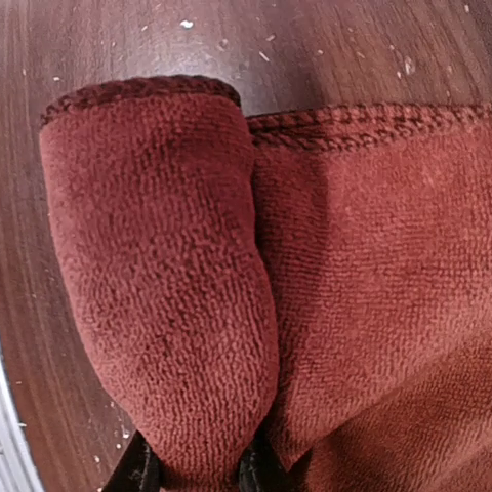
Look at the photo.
Image vertical correction to aim the fingers at the cloth at (x=299, y=274) ... up
the cloth at (x=299, y=274) sideways distance from gripper ... right: 0.022 m
